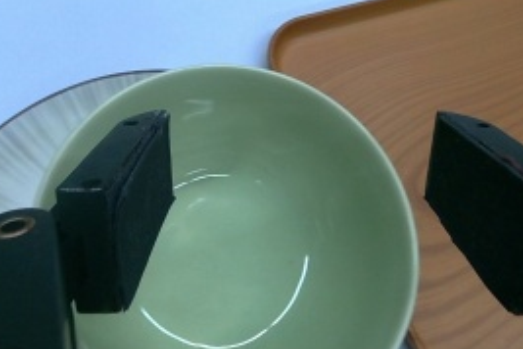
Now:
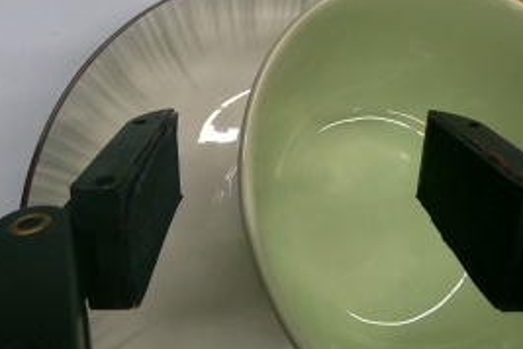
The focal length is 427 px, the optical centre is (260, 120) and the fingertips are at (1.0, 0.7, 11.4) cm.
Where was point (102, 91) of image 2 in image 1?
out of view
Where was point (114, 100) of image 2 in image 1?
out of view
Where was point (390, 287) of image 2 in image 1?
[235, 317]
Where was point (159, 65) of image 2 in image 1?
[18, 170]
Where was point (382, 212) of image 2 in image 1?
[223, 255]
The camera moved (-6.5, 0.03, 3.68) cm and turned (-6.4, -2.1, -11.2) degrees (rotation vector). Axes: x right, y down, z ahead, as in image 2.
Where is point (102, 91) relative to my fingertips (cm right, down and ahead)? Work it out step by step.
In image 1: out of view, so can't triangulate
Depth: about 14.2 cm
Right of the camera = (x - centre x) * depth / focal length = (102 - 260) * 14.2 / 427 = -5.3 cm
Down from the camera = (y - centre y) * depth / focal length = (91 - 120) * 14.2 / 427 = -1.0 cm
Offset = (right, down, depth) - fingertips = (-5.3, -1.0, 14.2) - (1.0, 0.7, 11.4) = (-6.3, -1.7, 2.8) cm
Is that point where the fingertips would close? no
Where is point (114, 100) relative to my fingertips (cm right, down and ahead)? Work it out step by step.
In image 1: out of view, so can't triangulate
Depth: about 14.6 cm
Right of the camera = (x - centre x) * depth / focal length = (114 - 260) * 14.6 / 427 = -5.0 cm
Down from the camera = (y - centre y) * depth / focal length = (100 - 120) * 14.6 / 427 = -0.7 cm
Offset = (right, down, depth) - fingertips = (-5.0, -0.7, 14.6) - (1.0, 0.7, 11.4) = (-6.0, -1.4, 3.2) cm
Is that point where the fingertips would close? no
